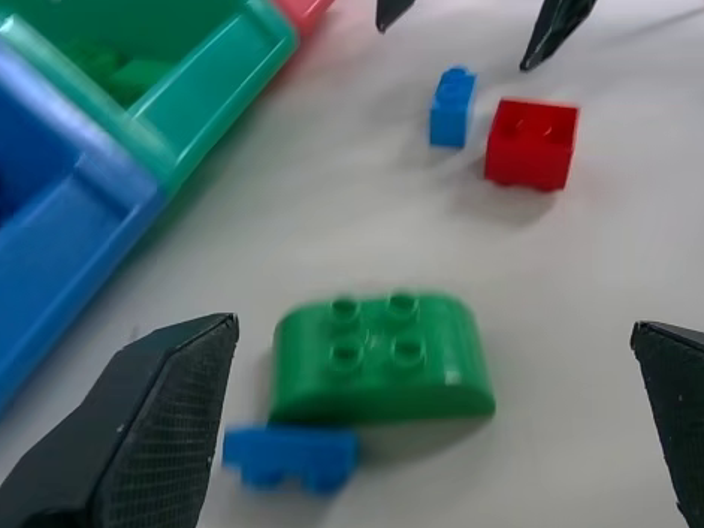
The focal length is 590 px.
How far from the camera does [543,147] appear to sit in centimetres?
21.4

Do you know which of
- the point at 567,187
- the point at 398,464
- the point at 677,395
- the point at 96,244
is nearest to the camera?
the point at 677,395

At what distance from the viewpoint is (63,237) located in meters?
0.173

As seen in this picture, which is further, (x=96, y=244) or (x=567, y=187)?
(x=567, y=187)

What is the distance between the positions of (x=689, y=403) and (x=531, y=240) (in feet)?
0.407

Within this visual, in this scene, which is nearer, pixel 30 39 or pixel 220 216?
pixel 30 39

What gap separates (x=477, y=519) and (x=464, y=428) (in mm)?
25

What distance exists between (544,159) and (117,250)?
0.489 feet

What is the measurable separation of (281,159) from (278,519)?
0.517 ft

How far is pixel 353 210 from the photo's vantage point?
0.224 meters

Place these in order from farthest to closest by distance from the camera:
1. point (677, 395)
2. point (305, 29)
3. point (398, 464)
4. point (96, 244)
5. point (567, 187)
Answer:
point (305, 29) → point (567, 187) → point (96, 244) → point (398, 464) → point (677, 395)

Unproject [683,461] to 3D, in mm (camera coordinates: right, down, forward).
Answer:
(49, 29, 82)

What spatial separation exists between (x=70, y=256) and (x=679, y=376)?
157mm

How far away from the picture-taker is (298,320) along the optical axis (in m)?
0.168

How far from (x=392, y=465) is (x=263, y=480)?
0.105ft

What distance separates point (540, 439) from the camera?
0.468ft

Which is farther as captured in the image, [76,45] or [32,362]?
[76,45]

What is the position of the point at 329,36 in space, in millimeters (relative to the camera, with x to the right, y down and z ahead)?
(-12, -127, 339)

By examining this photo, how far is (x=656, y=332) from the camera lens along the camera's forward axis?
0.092 meters

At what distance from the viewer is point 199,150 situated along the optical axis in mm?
220

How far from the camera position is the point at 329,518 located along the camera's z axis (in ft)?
0.447

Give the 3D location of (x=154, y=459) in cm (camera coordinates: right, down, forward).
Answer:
(-2.3, 2.3, 6.9)

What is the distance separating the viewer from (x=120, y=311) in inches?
7.80
